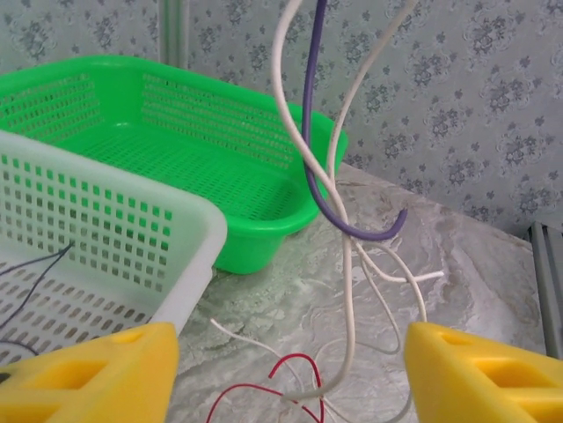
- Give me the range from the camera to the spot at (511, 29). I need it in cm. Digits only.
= 45.5
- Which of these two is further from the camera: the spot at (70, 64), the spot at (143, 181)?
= spot at (70, 64)
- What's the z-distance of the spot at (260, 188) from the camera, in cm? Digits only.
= 46.5
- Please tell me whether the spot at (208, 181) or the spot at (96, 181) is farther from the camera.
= spot at (208, 181)
